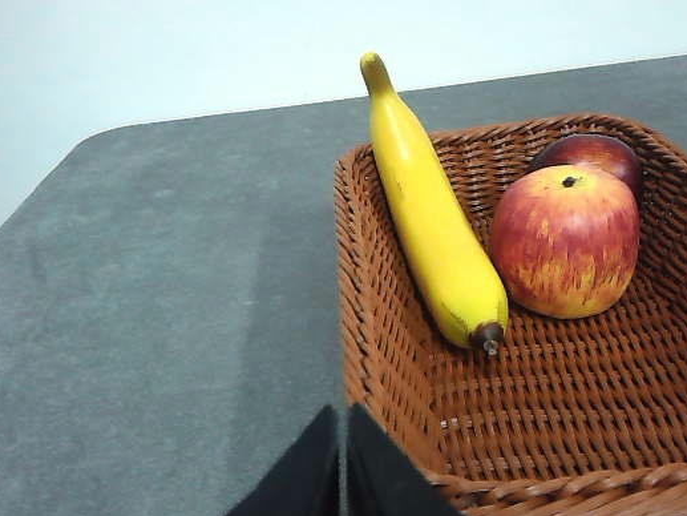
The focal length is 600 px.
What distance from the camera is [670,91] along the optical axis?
61.0 cm

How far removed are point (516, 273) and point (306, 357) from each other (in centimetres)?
11.7

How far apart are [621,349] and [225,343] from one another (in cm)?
20.6

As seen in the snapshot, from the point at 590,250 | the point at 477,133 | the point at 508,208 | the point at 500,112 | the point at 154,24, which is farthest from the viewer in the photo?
the point at 154,24

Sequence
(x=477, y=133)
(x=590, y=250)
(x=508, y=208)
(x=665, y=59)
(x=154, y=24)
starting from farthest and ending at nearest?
1. (x=665, y=59)
2. (x=154, y=24)
3. (x=477, y=133)
4. (x=508, y=208)
5. (x=590, y=250)

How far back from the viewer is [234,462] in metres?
0.266

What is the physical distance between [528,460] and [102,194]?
446 millimetres

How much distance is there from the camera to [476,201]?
16.21 inches

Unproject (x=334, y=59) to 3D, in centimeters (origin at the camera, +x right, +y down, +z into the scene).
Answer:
(-1.0, -22.4, 68.9)

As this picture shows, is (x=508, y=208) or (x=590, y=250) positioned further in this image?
(x=508, y=208)

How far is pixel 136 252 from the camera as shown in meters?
0.444

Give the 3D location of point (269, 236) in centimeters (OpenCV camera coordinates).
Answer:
(-5.5, -1.6, 44.3)

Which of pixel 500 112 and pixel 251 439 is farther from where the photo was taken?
pixel 500 112

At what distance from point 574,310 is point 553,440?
3.01 inches

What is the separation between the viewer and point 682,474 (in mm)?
168

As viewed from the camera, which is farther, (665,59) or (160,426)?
(665,59)

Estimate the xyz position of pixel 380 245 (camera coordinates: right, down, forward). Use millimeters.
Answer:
(20, -7, 325)

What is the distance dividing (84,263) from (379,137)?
0.232 metres

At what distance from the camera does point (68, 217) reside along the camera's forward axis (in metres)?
0.510

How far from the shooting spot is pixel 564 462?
238 millimetres

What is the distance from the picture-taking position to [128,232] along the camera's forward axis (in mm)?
474

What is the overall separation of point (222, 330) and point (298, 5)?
1.442ft

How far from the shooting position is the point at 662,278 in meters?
0.322
